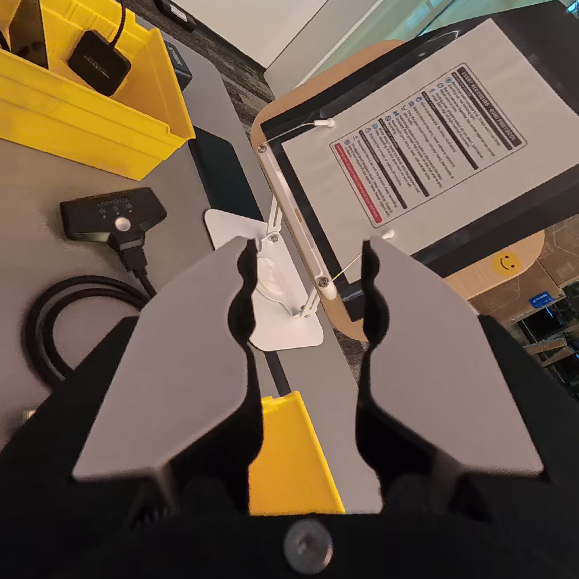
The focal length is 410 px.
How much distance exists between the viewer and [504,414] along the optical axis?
70mm

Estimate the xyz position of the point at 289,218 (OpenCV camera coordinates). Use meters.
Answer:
(0.001, -0.082, 0.454)

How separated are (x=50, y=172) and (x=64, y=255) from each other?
104 millimetres

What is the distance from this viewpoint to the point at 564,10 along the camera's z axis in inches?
19.03

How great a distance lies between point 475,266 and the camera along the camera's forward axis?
15.50 inches

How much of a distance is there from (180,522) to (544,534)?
0.05 metres

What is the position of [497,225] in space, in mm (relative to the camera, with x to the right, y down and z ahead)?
(209, -65, 389)

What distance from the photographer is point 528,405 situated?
0.07m

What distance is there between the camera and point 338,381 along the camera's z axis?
60.7 cm

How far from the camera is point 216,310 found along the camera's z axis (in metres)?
0.10

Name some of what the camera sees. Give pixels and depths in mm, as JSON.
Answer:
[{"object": "white stand", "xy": [281, 309], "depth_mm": 587}, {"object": "printed instruction sheet", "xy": [432, 142], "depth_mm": 432}]

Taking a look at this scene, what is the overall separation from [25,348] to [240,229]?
0.34 meters

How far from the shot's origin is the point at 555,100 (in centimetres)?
38.6

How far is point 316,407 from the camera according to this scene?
0.54 meters
